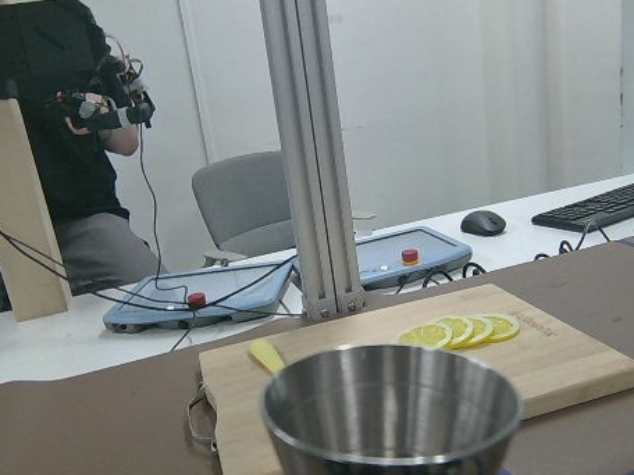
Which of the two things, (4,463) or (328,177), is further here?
(328,177)

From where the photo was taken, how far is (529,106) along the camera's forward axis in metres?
2.732

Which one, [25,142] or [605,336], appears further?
[25,142]

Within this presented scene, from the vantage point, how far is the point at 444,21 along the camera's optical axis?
2760mm

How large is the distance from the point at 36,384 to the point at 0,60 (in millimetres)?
690

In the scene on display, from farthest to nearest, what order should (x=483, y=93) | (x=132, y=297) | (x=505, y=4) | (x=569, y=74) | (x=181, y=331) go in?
(x=483, y=93) > (x=505, y=4) > (x=569, y=74) > (x=132, y=297) > (x=181, y=331)

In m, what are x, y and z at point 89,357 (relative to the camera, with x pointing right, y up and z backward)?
(-0.358, -0.190, -1.020)

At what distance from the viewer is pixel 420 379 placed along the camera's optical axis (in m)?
0.145

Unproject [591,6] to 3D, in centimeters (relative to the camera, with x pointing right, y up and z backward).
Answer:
(97.9, 82.5, -232.9)

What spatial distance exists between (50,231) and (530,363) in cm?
102.1

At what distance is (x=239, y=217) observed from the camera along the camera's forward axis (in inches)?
85.92

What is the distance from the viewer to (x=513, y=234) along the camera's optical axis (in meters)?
1.301

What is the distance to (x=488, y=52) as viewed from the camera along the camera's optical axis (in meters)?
2.814

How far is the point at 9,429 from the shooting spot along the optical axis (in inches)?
23.25

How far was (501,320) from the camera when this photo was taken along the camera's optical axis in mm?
603

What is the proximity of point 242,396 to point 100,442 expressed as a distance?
126 millimetres

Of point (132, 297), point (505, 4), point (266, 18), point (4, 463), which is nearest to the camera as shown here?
point (4, 463)

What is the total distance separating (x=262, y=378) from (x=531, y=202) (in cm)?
113.7

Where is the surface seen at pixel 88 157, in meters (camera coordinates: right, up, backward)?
(-0.547, 0.190, -1.582)

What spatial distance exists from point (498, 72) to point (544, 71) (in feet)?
0.705

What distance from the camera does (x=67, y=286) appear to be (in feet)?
4.320

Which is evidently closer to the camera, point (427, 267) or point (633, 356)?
point (633, 356)

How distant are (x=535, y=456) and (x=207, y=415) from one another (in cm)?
26.9
